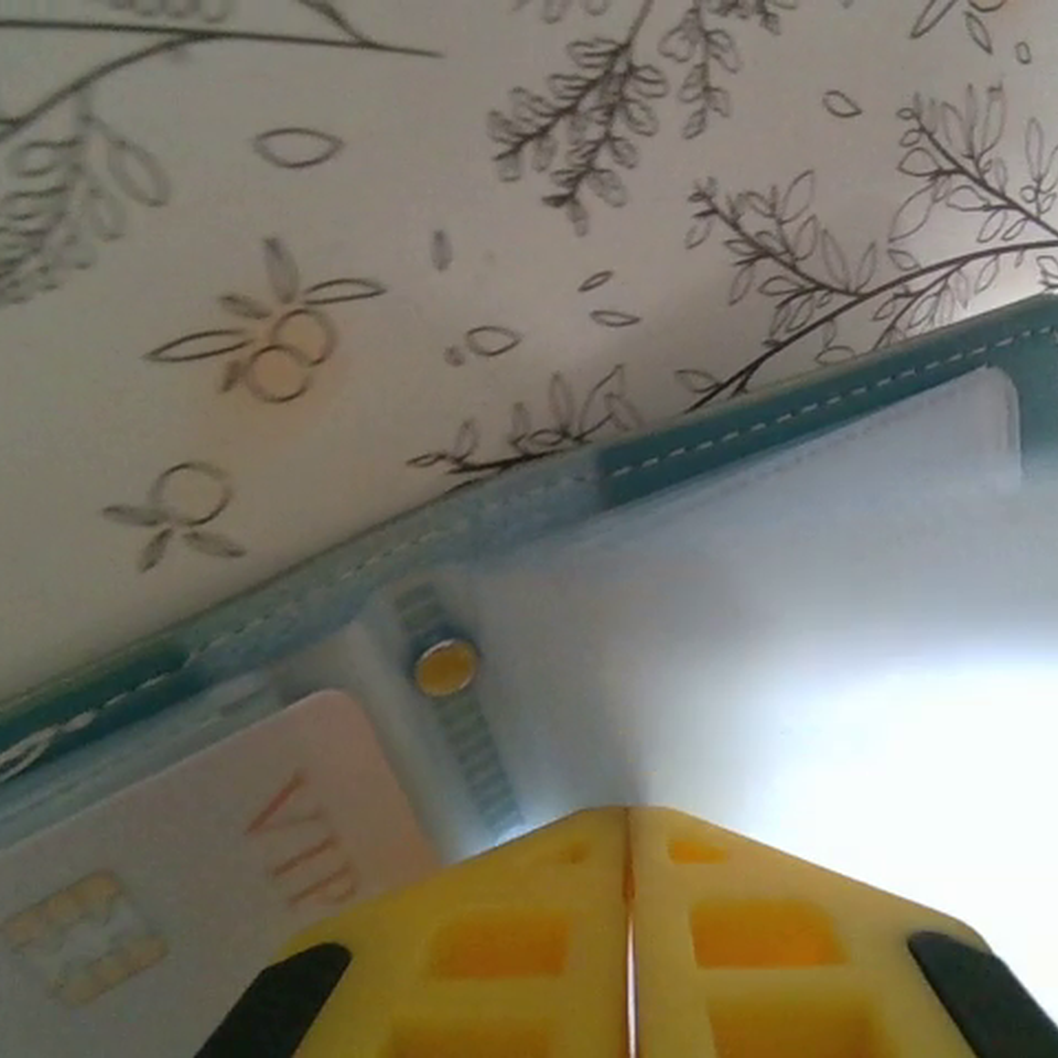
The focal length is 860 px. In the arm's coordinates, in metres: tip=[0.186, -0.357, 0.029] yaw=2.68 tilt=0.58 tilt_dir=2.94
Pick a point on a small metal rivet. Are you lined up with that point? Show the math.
Small metal rivet: at (444, 671)
Going straight down, the gripper lands at: (578, 794)
Error right in the picture ~ -0.015 m
Error up in the picture ~ 0.021 m
Picture right, in the arm's axes = (cos(yaw), sin(yaw)) = (cos(2.68), sin(2.68)) = (-0.895, 0.445)
Picture up, in the arm's axes = (-sin(yaw), cos(yaw)) = (-0.445, -0.895)
Move = error right * picture right + error up * picture up = -0.015 * (-0.895, 0.445) + 0.021 * (-0.445, -0.895) = (0.004, -0.025) m
Goal = tip + move = (0.186, -0.357) + (0.004, -0.025) = (0.190, -0.382) m
Distance to move = sqrt(0.004**2 + (-0.025)**2) = 0.025 m
Lined up (within 0.02 m)? 0.025 >= 0.02, so no
